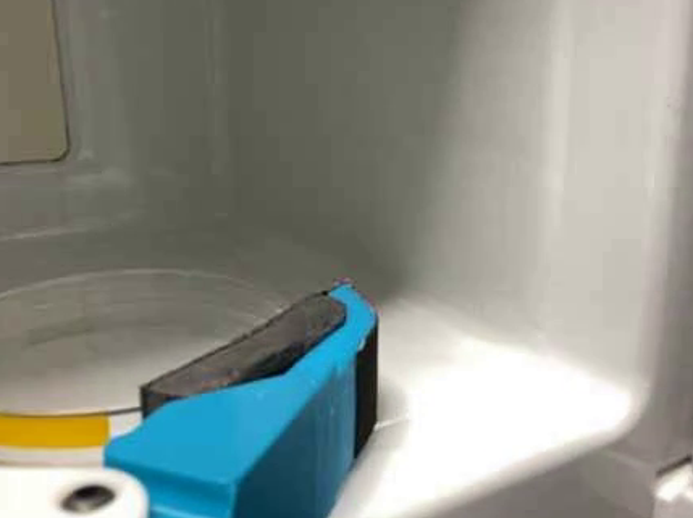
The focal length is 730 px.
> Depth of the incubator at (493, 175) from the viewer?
22.3 centimeters.
